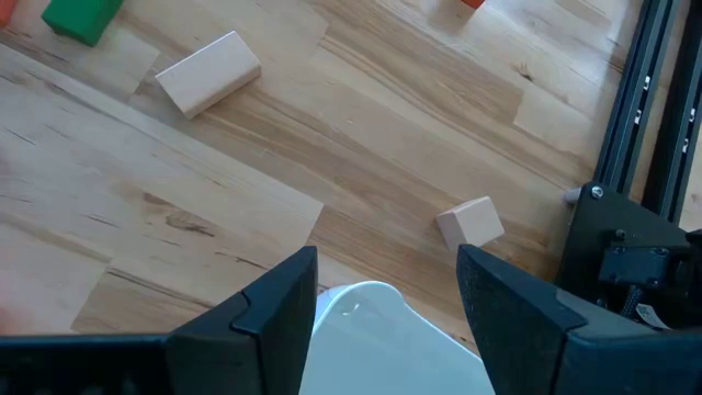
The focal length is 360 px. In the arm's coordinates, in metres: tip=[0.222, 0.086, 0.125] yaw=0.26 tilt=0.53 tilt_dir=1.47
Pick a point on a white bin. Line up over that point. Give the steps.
White bin: at (381, 352)
Spot straight below the gripper: (330, 249)
Offset right in the picture ≈ 0.021 m
Offset up in the picture ≈ -0.054 m
Picture right, in the arm's axes = (cos(yaw), sin(yaw)) = (cos(0.26), sin(0.26)) = (0.966, 0.257)
Picture up, in the arm's axes = (-sin(yaw), cos(yaw)) = (-0.257, 0.966)
Move = offset right × picture right + offset up × picture up = 0.021 × (0.966, 0.257) + (-0.054) × (-0.257, 0.966) = (0.034, -0.047) m
Target = tip + move = (0.222, 0.086) + (0.034, -0.047) = (0.256, 0.039) m
Length of the move = √(0.034² + (-0.047)²) = 0.058 m
Lined up to begin with (within 0.02 m)? 0.058 ≥ 0.02, so no
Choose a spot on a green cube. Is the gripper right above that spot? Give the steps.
Green cube: at (79, 18)
Spot straight below the gripper: (330, 249)
Offset right in the picture ≈ -0.164 m
Offset up in the picture ≈ 0.144 m
Picture right, in the arm's axes = (cos(yaw), sin(yaw)) = (cos(0.26), sin(0.26)) = (0.966, 0.257)
Picture up, in the arm's axes = (-sin(yaw), cos(yaw)) = (-0.257, 0.966)
Move = offset right × picture right + offset up × picture up = -0.164 × (0.966, 0.257) + 0.144 × (-0.257, 0.966) = (-0.195, 0.097) m
Target = tip + move = (0.222, 0.086) + (-0.195, 0.097) = (0.027, 0.183) m
Length of the move = √((-0.195)² + 0.097²) = 0.218 m
Lined up (within 0.02 m)? 0.218 ≥ 0.02, so no
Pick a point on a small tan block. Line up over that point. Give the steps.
Small tan block: at (223, 66)
Spot straight below the gripper: (330, 249)
Offset right in the picture ≈ -0.076 m
Offset up in the picture ≈ 0.122 m
Picture right, in the arm's axes = (cos(yaw), sin(yaw)) = (cos(0.26), sin(0.26)) = (0.966, 0.257)
Picture up, in the arm's axes = (-sin(yaw), cos(yaw)) = (-0.257, 0.966)
Move = offset right × picture right + offset up × picture up = -0.076 × (0.966, 0.257) + 0.122 × (-0.257, 0.966) = (-0.105, 0.098) m
Target = tip + move = (0.222, 0.086) + (-0.105, 0.098) = (0.117, 0.184) m
Length of the move = √((-0.105)² + 0.098²) = 0.144 m
Lined up to begin with (within 0.02 m)? 0.144 ≥ 0.02, so no
